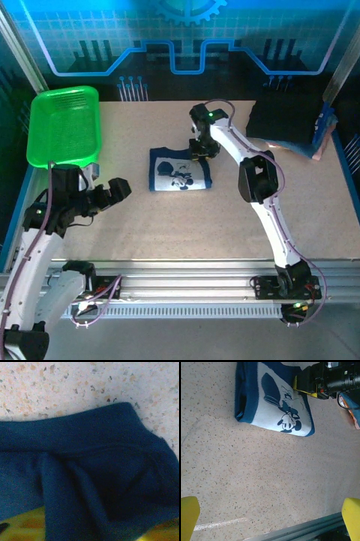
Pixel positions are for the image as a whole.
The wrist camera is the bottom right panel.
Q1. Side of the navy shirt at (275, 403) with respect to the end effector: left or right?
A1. I'd say right.

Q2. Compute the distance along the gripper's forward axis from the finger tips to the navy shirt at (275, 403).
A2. 0.247m or so.

